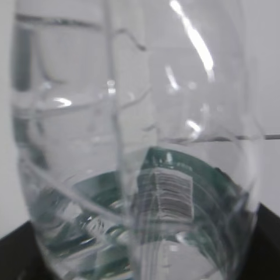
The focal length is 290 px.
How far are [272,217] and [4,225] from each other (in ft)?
0.935

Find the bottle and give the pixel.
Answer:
(136, 146)

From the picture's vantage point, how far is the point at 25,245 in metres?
0.074

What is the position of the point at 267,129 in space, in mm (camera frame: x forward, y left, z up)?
(276, -125, 10)

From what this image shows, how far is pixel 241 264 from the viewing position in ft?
0.260

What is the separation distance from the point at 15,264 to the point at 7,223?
0.888 ft

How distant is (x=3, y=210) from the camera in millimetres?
300

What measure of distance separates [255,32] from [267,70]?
38mm

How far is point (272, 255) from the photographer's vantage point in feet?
0.210

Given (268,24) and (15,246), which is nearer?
(15,246)

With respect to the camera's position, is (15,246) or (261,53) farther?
(261,53)

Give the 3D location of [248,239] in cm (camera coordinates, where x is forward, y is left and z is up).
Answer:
(7.4, -2.8, -2.6)

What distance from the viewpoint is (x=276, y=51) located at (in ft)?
0.869

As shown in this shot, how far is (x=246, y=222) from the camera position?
81 millimetres

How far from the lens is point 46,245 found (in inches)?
2.90

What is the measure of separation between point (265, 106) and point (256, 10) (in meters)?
0.091
